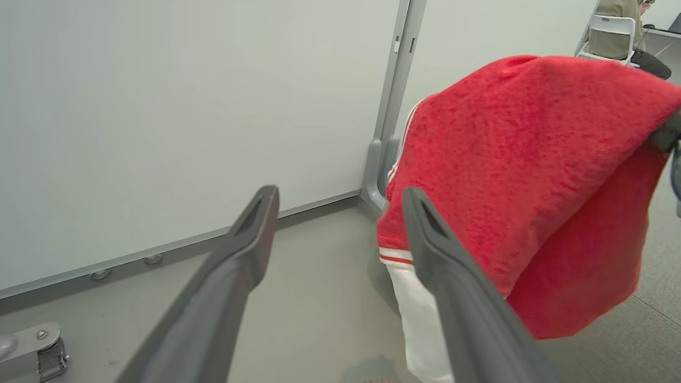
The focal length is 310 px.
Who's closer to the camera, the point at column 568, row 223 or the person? the point at column 568, row 223
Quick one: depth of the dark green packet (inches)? There isn't a dark green packet in this view.
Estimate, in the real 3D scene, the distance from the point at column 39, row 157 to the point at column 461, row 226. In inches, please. 23 in
